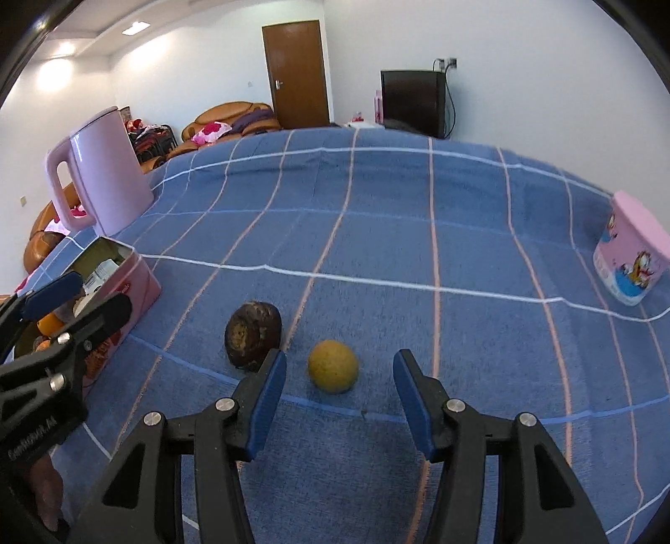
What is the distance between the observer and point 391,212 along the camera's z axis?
24.3cm

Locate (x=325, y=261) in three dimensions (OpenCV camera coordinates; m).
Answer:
(-0.010, -0.021, 0.200)

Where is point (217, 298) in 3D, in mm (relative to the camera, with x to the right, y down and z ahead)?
(-91, 8, 182)

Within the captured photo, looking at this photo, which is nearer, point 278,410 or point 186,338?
point 278,410

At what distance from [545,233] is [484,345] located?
180 mm

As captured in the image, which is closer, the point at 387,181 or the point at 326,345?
the point at 326,345

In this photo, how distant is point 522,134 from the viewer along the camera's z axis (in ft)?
2.513

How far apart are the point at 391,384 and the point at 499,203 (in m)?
0.223

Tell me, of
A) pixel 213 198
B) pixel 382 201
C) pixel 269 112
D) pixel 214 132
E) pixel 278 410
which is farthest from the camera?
pixel 269 112

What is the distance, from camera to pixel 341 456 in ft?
0.340

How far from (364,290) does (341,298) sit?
1.8 cm

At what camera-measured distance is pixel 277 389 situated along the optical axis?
0.320 feet

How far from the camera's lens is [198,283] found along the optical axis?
0.196 m

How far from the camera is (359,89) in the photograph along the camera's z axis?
7.510 feet

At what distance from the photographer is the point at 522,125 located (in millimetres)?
744

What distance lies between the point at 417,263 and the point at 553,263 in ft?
0.467

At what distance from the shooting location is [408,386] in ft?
0.300

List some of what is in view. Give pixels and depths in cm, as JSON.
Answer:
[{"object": "small yellow fruit", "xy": [333, 366], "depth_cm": 11.9}, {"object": "blue cloth", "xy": [419, 234], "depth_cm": 21.5}, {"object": "dark fruit", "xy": [252, 335], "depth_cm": 12.8}]
